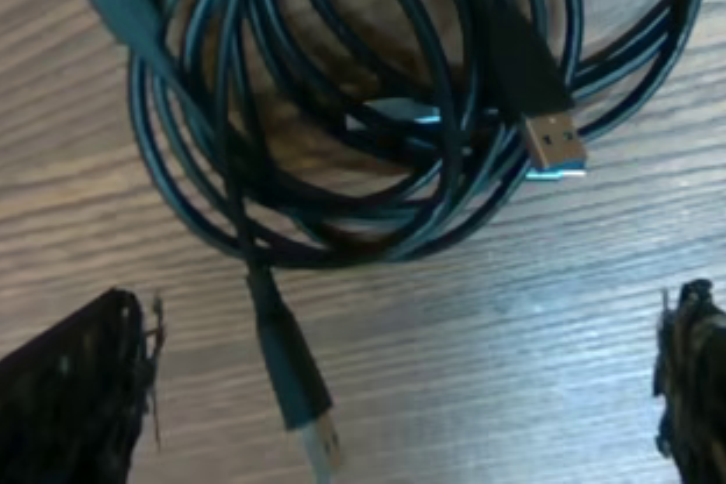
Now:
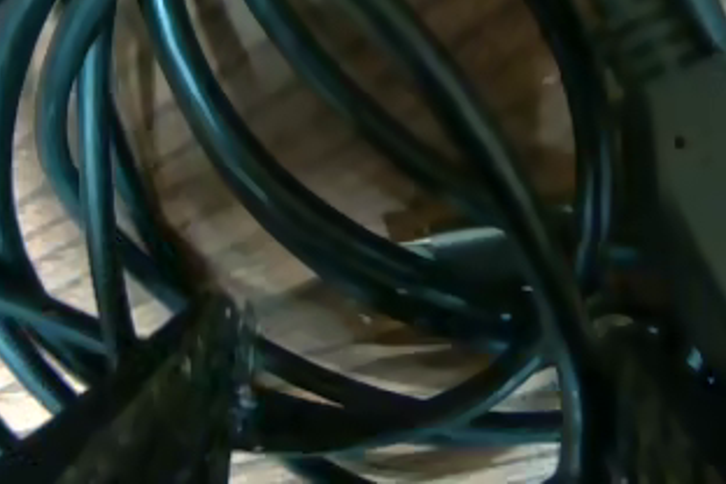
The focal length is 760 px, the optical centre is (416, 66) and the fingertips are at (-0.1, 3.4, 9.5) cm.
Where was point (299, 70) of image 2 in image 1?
[317, 18]
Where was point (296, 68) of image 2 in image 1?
[317, 16]
